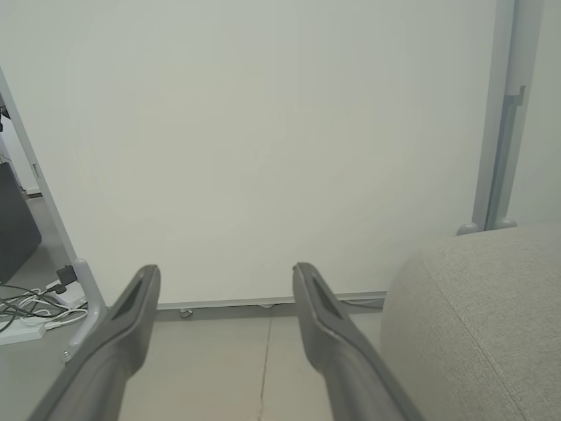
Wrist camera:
**Is point (30, 393) less than 30 centimeters from the camera? Answer yes or no.**
No

**Camera-to-point (242, 353) range? Measure in cm. Reply in plain English.**
Estimated at 73.3 centimeters.

**distance camera point (111, 66)
Measure in cm. Reply in plain English.**
58.7 centimeters.

**Length of the straight line joining point (56, 296) and point (401, 41)? Measure in cm. Reply in plain English.**
Estimated: 118.5 centimeters.

